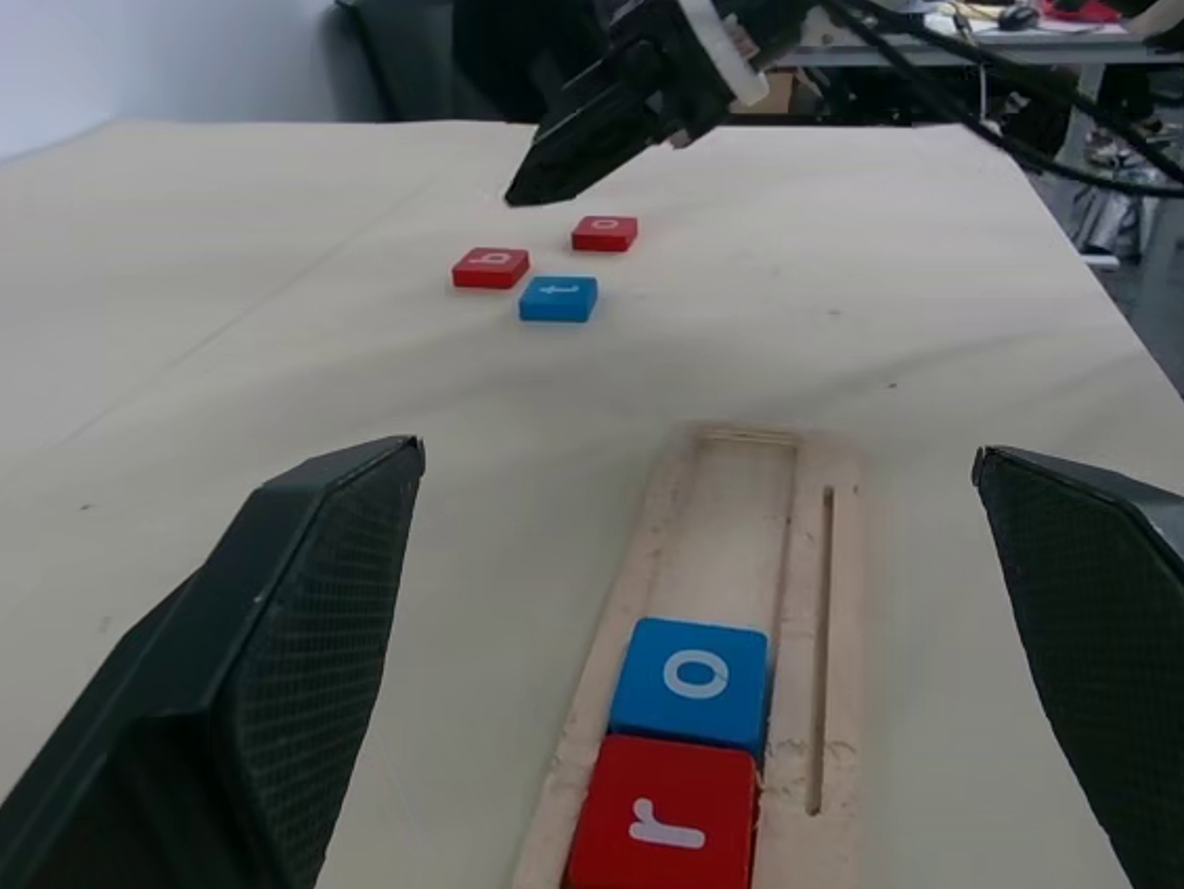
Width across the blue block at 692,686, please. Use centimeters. 3.0 cm
